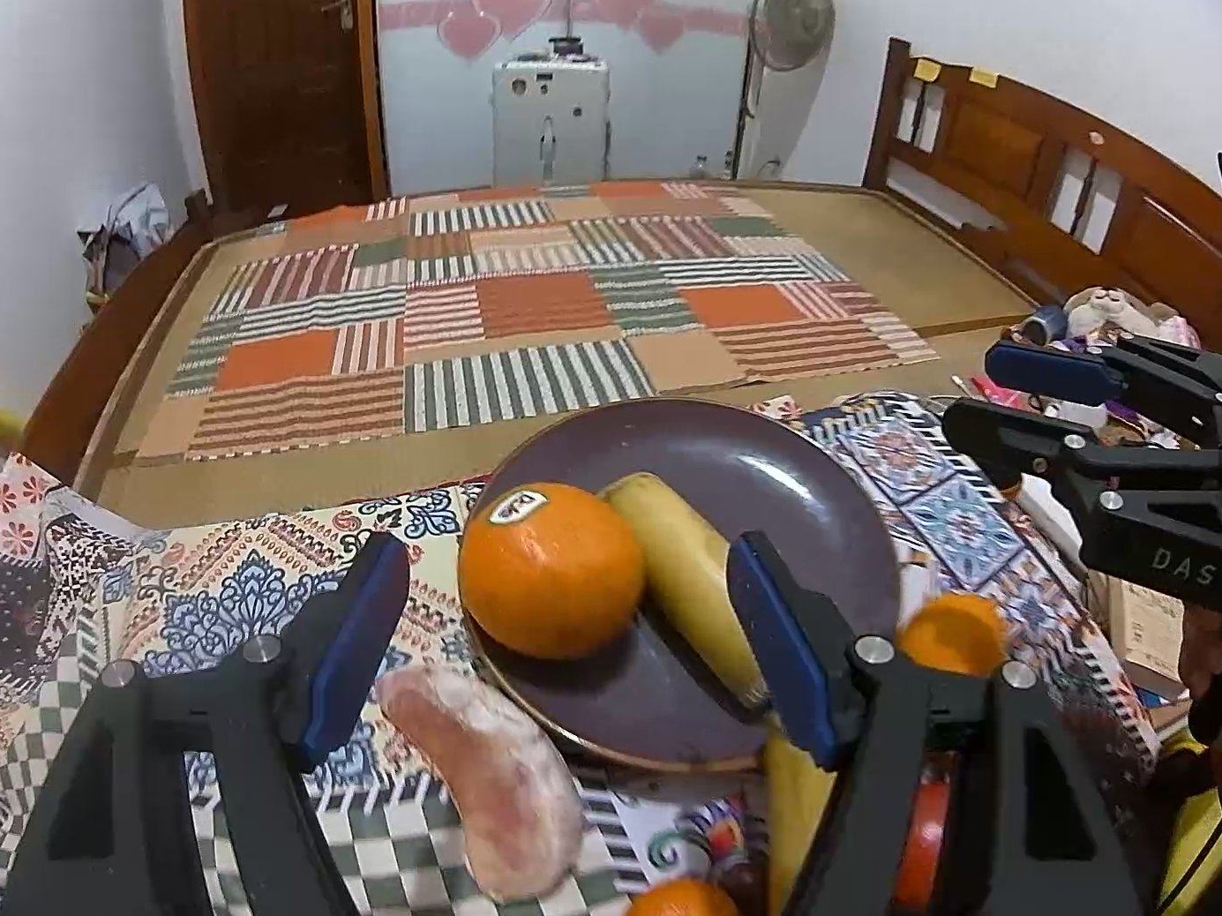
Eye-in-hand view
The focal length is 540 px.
the large orange at pixel (551, 573) width across: 6 centimetres
the large orange at pixel (551, 573)/the patterned cloth at pixel (409, 314) closer to camera: The large orange
the dark purple plate at pixel (640, 704) observed depth: 18 centimetres
